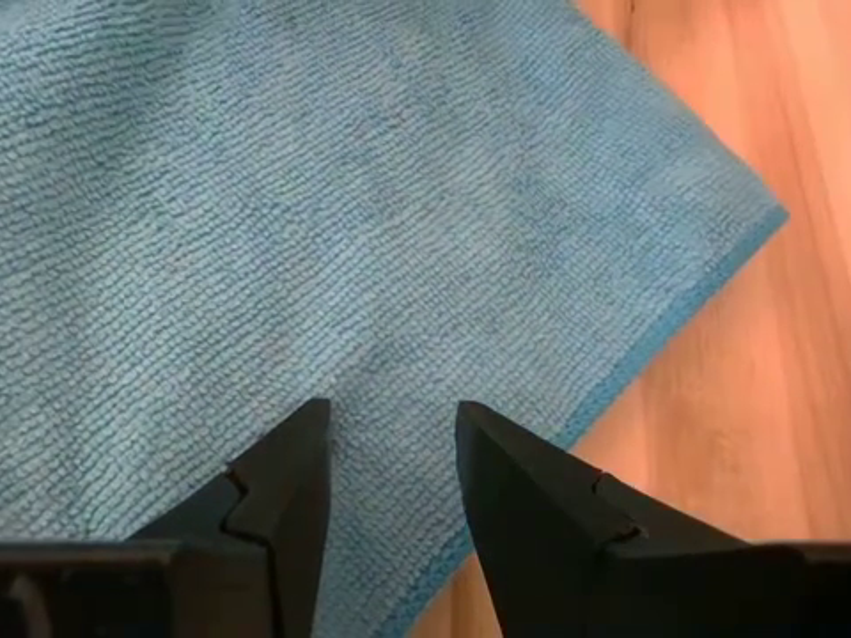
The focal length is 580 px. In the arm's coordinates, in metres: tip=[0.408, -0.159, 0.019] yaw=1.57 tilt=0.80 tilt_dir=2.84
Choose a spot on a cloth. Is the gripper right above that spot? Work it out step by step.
Cloth: at (156, 215)
Spot straight below the gripper: (382, 432)
Gap right in the image ~ -0.049 m
Gap up in the image ~ 0.041 m
Image right, in the arm's axes = (cos(yaw), sin(yaw)) = (cos(1.57), sin(1.57)) = (0.001, 1.000)
Image up, in the arm's axes = (-sin(yaw), cos(yaw)) = (-1.000, 0.001)
Move = gap right * image right + gap up * image up = -0.049 * (0.001, 1.000) + 0.041 * (-1.000, 0.001) = (-0.041, -0.049) m
New position = tip + move = (0.408, -0.159) + (-0.041, -0.049) = (0.367, -0.208) m
Distance to move = sqrt((-0.041)**2 + (-0.049)**2) = 0.064 m
Lined up (within 0.02 m)? 0.064 >= 0.02, so no
